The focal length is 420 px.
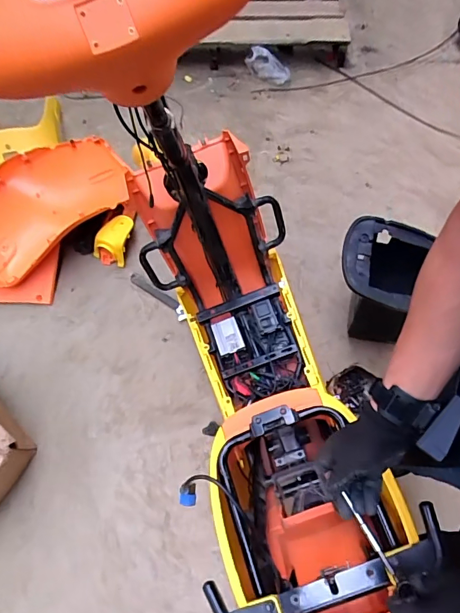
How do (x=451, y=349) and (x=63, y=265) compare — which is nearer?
(x=451, y=349)

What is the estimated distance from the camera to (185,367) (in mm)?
1332

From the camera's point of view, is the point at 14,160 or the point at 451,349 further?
the point at 14,160

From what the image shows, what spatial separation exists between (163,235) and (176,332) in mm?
454

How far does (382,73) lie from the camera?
1884 mm

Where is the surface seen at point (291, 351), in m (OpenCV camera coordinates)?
(0.157, 0.117, 1.043)

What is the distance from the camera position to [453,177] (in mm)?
1620

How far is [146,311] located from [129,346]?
13.0 cm

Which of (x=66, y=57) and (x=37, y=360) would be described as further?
(x=37, y=360)

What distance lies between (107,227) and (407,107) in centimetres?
131.2

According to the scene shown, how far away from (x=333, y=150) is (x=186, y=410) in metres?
1.16

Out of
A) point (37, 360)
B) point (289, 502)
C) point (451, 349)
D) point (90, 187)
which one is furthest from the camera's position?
point (90, 187)

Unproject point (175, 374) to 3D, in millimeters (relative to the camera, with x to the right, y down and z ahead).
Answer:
(-167, 219, 1317)

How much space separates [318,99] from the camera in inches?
73.66

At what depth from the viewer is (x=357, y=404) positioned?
121.9 cm

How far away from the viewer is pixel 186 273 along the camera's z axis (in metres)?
1.12

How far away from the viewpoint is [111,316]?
1.43 meters

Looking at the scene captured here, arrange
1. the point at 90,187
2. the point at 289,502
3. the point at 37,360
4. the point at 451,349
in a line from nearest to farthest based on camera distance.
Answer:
the point at 451,349, the point at 289,502, the point at 37,360, the point at 90,187

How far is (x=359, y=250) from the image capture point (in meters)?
1.09

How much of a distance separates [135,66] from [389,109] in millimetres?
1641

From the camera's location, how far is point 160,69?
502 mm

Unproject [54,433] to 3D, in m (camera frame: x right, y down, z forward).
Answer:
(-0.508, 0.376, 1.228)

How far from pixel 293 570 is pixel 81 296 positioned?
1.07m
